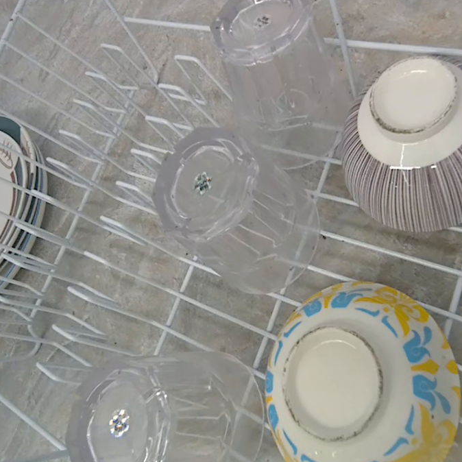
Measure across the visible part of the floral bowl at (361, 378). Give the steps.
True size ≈ 10.6 cm
Edge pixels: (265, 394), (460, 394)
Size in the image = 460 − 265 = 195 px
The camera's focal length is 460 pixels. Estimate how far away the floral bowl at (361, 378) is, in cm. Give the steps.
Depth = focal length × true size / size in the image = 460 × 10.6 / 195 = 25.0 cm
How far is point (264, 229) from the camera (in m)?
0.266
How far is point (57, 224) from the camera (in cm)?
47.2
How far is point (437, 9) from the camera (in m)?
0.371
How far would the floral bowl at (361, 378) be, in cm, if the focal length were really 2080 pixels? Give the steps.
Depth = focal length × true size / size in the image = 2080 × 10.6 / 195 = 113.1 cm
